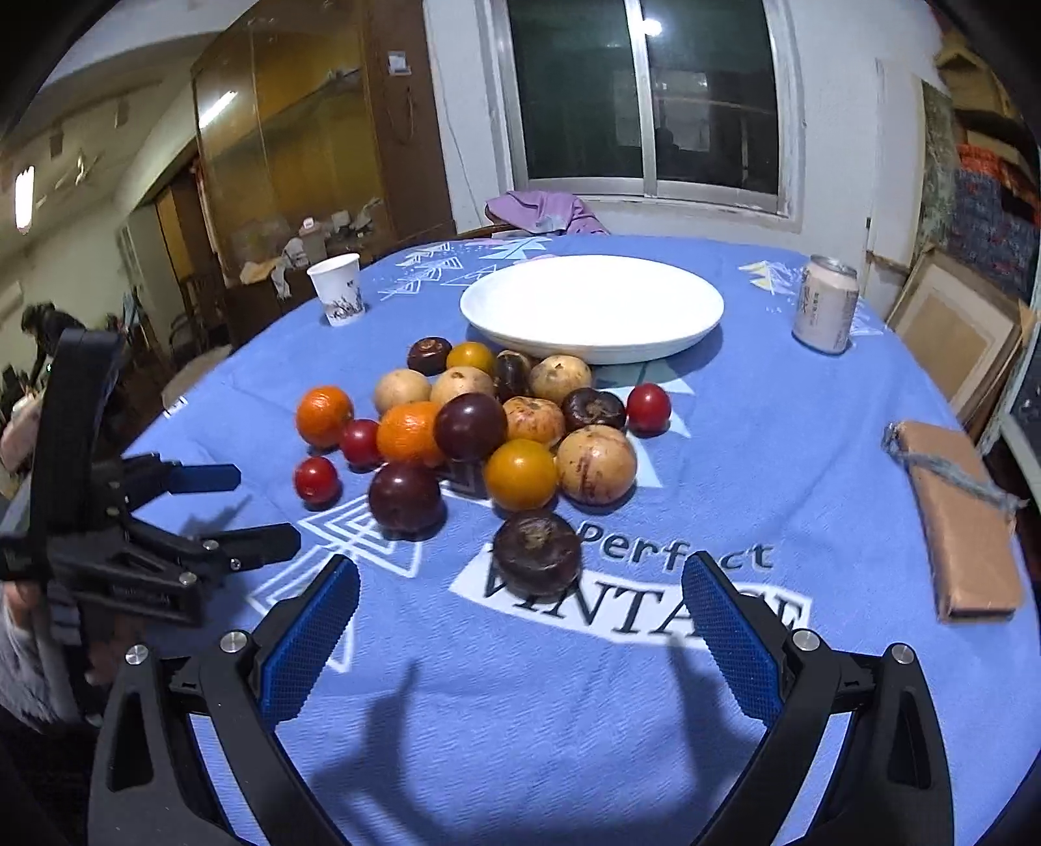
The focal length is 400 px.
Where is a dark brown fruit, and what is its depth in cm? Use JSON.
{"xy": [537, 553], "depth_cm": 17.1}
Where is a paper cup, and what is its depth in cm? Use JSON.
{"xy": [334, 277], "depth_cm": 43.3}
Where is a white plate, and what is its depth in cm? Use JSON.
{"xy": [602, 310], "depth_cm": 39.7}
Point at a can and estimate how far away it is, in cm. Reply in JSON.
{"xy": [829, 292], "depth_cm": 27.6}
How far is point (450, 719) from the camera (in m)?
0.124
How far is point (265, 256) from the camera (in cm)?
146.9
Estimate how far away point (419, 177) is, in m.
1.237
